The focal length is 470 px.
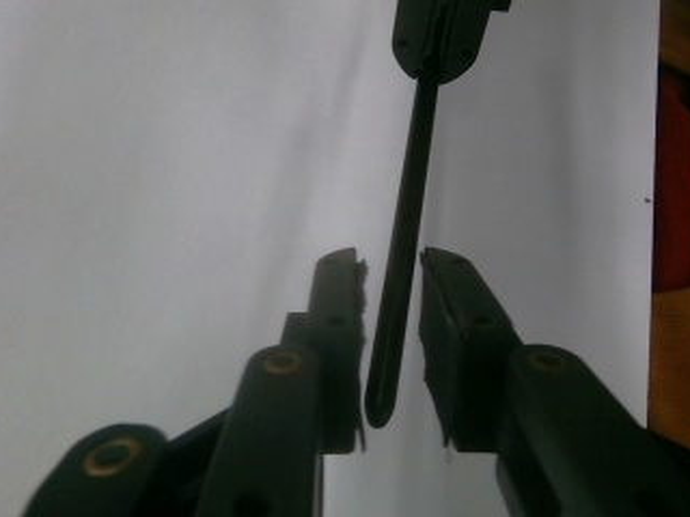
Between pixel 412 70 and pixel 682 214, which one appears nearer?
pixel 412 70

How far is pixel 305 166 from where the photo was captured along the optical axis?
6.65 inches

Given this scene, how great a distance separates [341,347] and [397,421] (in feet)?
0.28

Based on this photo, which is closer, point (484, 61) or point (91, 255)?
point (91, 255)

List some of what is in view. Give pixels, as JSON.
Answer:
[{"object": "rod", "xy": [402, 268]}]

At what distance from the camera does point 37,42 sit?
0.17 meters

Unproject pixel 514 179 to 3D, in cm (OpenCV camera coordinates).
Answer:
(6.2, -2.9, 17.0)

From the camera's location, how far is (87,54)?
0.17 m

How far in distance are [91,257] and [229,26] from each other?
101 mm

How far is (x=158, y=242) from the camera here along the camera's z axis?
16.1 centimetres

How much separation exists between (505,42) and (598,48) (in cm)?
3.7

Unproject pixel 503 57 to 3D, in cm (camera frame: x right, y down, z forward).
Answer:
(6.2, -7.8, 18.1)

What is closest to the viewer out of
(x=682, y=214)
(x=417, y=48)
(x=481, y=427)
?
(x=481, y=427)

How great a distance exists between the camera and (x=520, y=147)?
17.3cm

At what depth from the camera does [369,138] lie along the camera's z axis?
17.2cm

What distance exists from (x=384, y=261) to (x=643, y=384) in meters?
0.10

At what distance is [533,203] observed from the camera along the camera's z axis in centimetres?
16.9

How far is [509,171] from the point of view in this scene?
0.17 m
